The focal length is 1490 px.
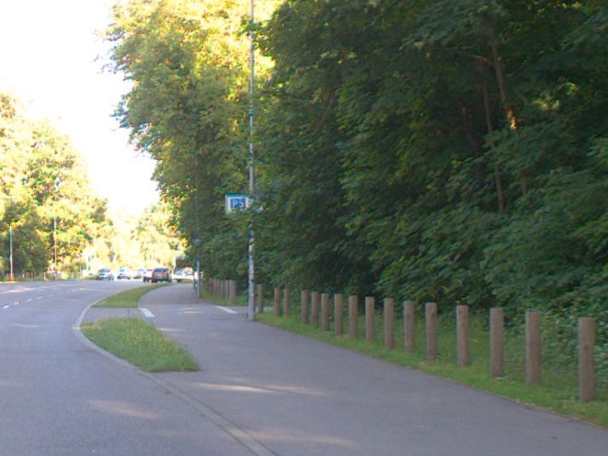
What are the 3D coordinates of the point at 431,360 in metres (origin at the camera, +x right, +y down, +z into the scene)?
(1.80, 1.81, 21.64)

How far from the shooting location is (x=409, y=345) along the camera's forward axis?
23.9 m

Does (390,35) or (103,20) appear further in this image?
(103,20)

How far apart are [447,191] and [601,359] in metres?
13.9

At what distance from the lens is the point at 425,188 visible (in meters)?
32.0

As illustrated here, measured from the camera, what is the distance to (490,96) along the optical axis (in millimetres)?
28438

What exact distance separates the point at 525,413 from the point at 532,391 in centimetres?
194

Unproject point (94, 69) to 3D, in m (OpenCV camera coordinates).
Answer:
(-9.52, -6.92, 67.24)

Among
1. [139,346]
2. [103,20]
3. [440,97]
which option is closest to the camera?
[139,346]

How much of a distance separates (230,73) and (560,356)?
137 feet

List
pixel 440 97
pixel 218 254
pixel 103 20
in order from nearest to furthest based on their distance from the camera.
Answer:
pixel 440 97
pixel 218 254
pixel 103 20

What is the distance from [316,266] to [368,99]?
1023 cm

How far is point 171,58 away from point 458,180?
1376 inches

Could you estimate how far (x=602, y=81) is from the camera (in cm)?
3092

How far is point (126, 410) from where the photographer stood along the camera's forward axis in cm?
1539

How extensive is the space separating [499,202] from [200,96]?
101 ft

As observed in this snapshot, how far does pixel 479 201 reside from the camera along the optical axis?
1154 inches

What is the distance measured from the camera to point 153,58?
60.3 meters

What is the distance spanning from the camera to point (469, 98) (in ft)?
97.5

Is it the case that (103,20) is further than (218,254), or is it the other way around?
(103,20)

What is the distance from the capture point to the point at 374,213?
103 ft

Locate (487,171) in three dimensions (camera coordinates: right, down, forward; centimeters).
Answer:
(359, -106, 3023)
